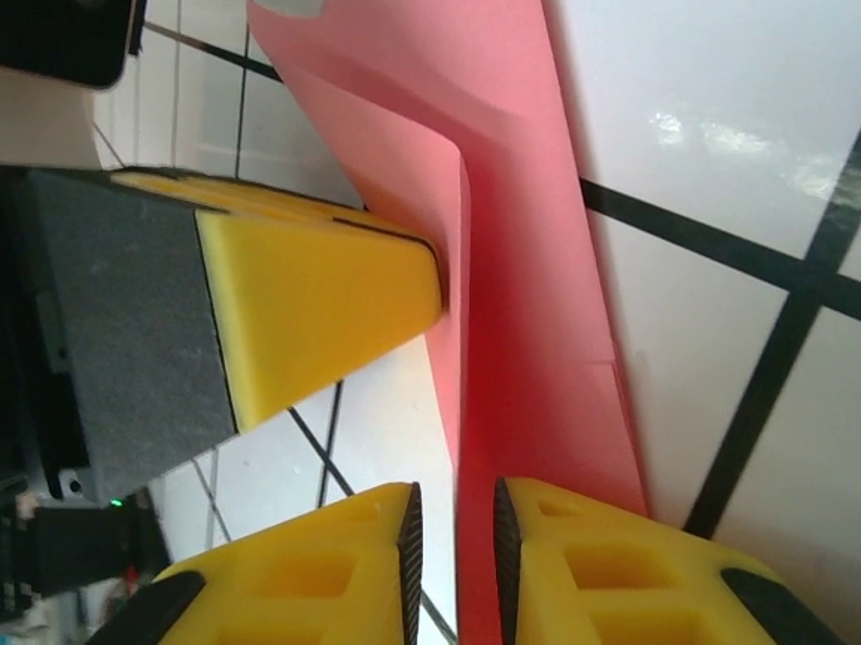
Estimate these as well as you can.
finger-to-thin pink-red paper sheet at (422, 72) gap (centimeters)	9
